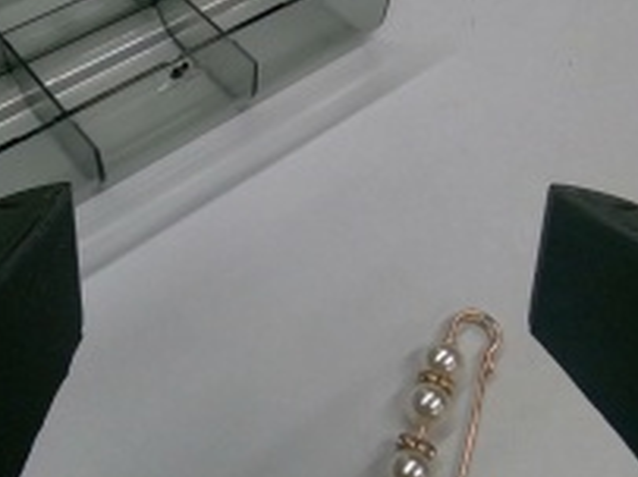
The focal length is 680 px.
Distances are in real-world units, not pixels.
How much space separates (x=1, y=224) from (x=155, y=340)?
108 millimetres

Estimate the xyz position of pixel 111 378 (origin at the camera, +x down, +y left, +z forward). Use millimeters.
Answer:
(38, 57, 183)

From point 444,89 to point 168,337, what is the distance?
5.24 inches

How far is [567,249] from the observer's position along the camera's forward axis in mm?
103

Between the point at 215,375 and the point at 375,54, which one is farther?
the point at 375,54

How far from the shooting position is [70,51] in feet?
0.786

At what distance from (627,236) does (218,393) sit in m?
0.122

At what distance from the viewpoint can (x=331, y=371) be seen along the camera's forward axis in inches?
7.52

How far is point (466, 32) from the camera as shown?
26.5 cm

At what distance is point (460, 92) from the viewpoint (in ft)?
0.815

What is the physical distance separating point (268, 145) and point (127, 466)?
0.361ft

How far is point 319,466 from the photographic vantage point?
0.582 ft

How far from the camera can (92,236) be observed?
205 mm

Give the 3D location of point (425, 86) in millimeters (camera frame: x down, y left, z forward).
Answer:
(-55, -38, 249)

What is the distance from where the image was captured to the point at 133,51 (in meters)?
0.242

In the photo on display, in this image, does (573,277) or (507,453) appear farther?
(507,453)

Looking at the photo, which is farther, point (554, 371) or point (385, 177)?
point (385, 177)

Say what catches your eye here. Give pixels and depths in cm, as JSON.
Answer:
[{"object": "smoked-plastic compartment box", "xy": [55, 20], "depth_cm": 24.8}]
